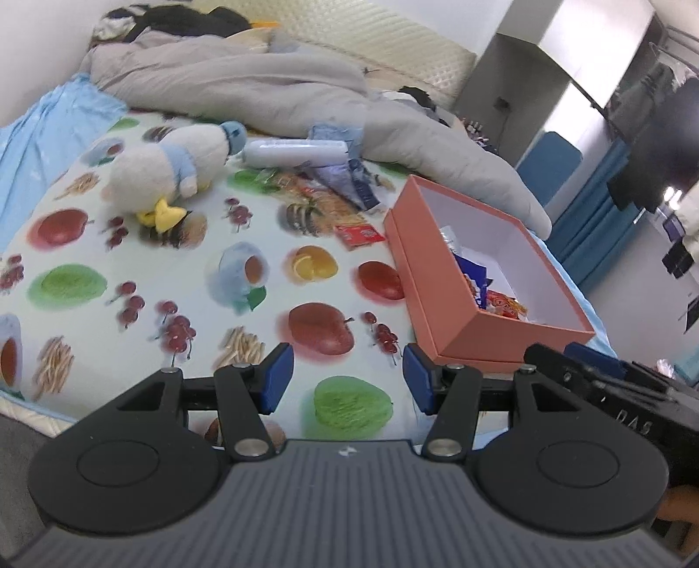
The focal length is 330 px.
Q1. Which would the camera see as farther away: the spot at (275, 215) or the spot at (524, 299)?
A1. The spot at (524, 299) is the farther one.

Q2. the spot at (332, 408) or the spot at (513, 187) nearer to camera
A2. The spot at (332, 408) is in front.

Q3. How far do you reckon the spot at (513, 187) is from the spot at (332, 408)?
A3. It comes to 94.3 cm.

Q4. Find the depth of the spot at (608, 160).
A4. I'd say 176.2 cm.

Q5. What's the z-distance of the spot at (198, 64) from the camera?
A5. It's about 64.3 cm away.

